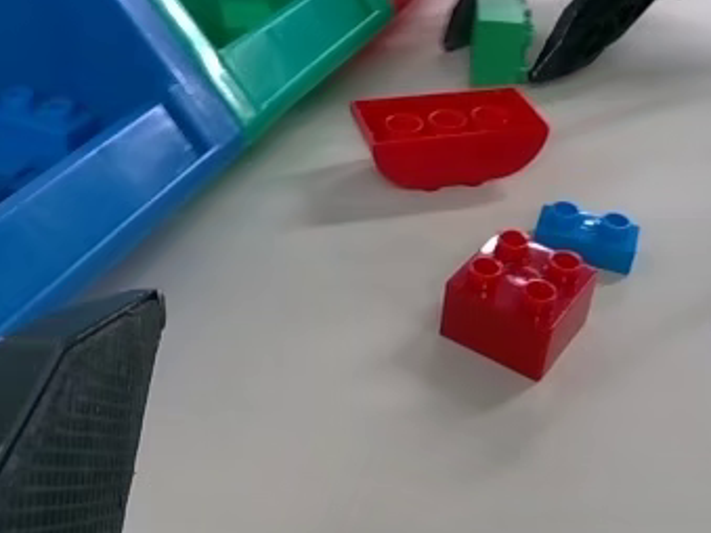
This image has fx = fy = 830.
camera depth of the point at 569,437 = 0.20 m
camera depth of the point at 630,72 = 0.36 m
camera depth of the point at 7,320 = 0.19 m
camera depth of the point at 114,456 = 0.08 m
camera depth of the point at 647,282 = 0.25 m
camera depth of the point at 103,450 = 0.08 m
